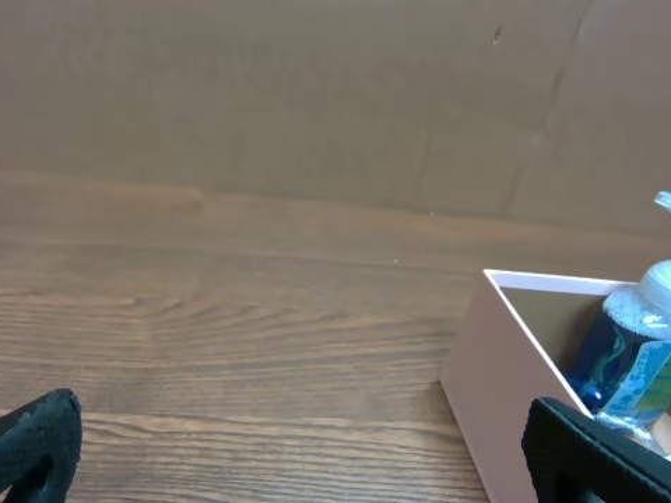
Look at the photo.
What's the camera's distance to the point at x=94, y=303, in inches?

14.1 inches

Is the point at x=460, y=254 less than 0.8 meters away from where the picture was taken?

yes

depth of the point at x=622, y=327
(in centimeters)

30.0 centimeters

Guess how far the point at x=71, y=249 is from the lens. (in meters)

0.420 meters

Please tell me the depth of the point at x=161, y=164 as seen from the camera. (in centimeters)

56.4 centimeters

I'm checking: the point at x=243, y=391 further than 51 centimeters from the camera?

no

